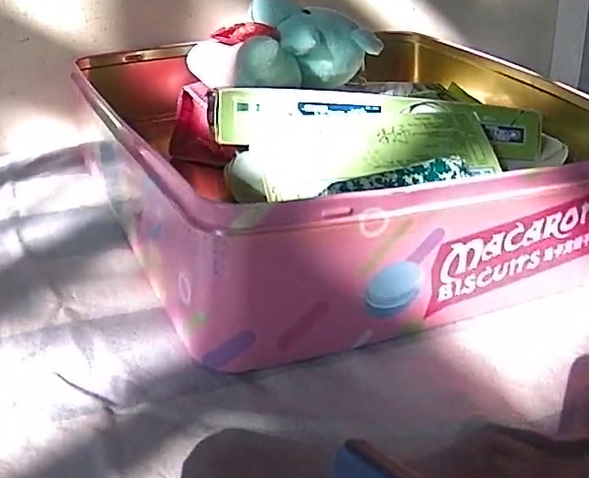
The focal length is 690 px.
What's the distance to the surface at <463, 202> from the camera position? In centimeters, please. Digits only.
Answer: 27.1
More than 10 cm between the camera and the surface at <66, 445>?
Answer: yes
So which is further, the surface at <111, 90> or the surface at <518, 385>?
Answer: surface at <111, 90>
Work out how far the surface at <403, 350> is from the camera's viewpoint. In centimeters, please. Digits only.
Answer: 28.4
Depth of the surface at <415, 299> from the viewer? In centimeters, please. Digits only.
Answer: 28.4
What's the camera's distance to the surface at <482, 409>? In centimeters, please. Digits only.
Answer: 25.4
